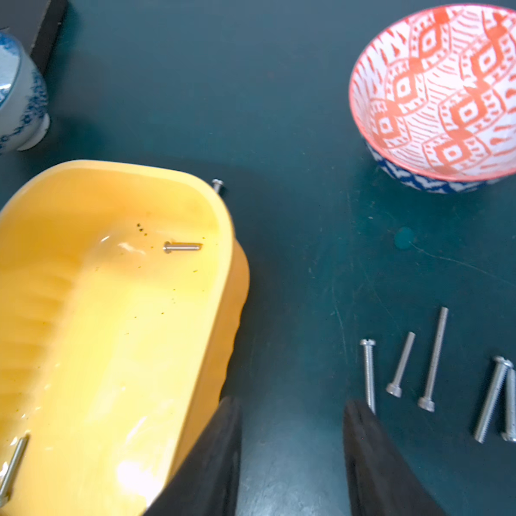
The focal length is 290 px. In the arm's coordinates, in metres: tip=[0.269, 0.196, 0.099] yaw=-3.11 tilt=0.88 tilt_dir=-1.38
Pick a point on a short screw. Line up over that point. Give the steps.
Short screw: at (510, 436)
Going straight down, the gripper lands at: (312, 402)
Offset right in the image ≈ 0.104 m
Offset up in the image ≈ -0.014 m
Image right, in the arm's axes = (cos(yaw), sin(yaw)) = (cos(-3.11), sin(-3.11)) = (-1.000, -0.032)
Image up, in the arm's axes = (-sin(yaw), cos(yaw)) = (0.032, -1.000)
Move = offset right × image right + offset up × image up = 0.104 × (-1.000, -0.032) + (-0.014) × (0.032, -1.000) = (-0.104, 0.011) m
Target = tip + move = (0.269, 0.196) + (-0.104, 0.011) = (0.165, 0.207) m
Distance to move = √((-0.104)² + 0.011²) = 0.105 m
Lined up before moving (within 0.02 m)? 0.105 ≥ 0.02, so no
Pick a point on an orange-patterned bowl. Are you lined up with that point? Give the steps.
Orange-patterned bowl: at (467, 87)
Going straight down, the gripper lands at: (312, 402)
Offset right in the image ≈ 0.117 m
Offset up in the image ≈ 0.186 m
Image right, in the arm's axes = (cos(yaw), sin(yaw)) = (cos(-3.11), sin(-3.11)) = (-1.000, -0.032)
Image up, in the arm's axes = (-sin(yaw), cos(yaw)) = (0.032, -1.000)
Move = offset right × image right + offset up × image up = 0.117 × (-1.000, -0.032) + 0.186 × (0.032, -1.000) = (-0.111, -0.190) m
Target = tip + move = (0.269, 0.196) + (-0.111, -0.190) = (0.158, 0.006) m
Distance to move = √((-0.111)² + (-0.190)²) = 0.220 m
Lined up (within 0.02 m)? 0.220 ≥ 0.02, so no
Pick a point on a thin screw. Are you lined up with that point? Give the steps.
Thin screw: at (502, 364)
Going straight down, the gripper lands at: (312, 402)
Offset right in the image ≈ 0.108 m
Offset up in the image ≈ 0.020 m
Image right, in the arm's axes = (cos(yaw), sin(yaw)) = (cos(-3.11), sin(-3.11)) = (-1.000, -0.032)
Image up, in the arm's axes = (-sin(yaw), cos(yaw)) = (0.032, -1.000)
Move = offset right × image right + offset up × image up = 0.108 × (-1.000, -0.032) + 0.020 × (0.032, -1.000) = (-0.107, -0.023) m
Target = tip + move = (0.269, 0.196) + (-0.107, -0.023) = (0.162, 0.173) m
Distance to move = √((-0.107)² + (-0.023)²) = 0.109 m
Lined up (within 0.02 m)? 0.109 ≥ 0.02, so no
